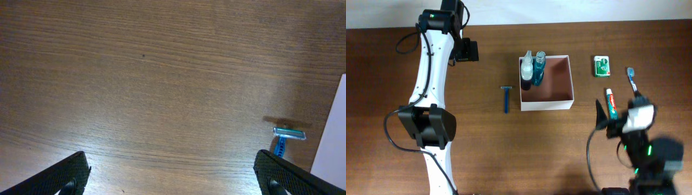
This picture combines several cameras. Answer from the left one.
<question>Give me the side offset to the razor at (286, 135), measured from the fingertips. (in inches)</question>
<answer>6.2 inches right</answer>
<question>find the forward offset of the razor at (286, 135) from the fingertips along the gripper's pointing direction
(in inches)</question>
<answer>approximately 4.9 inches</answer>
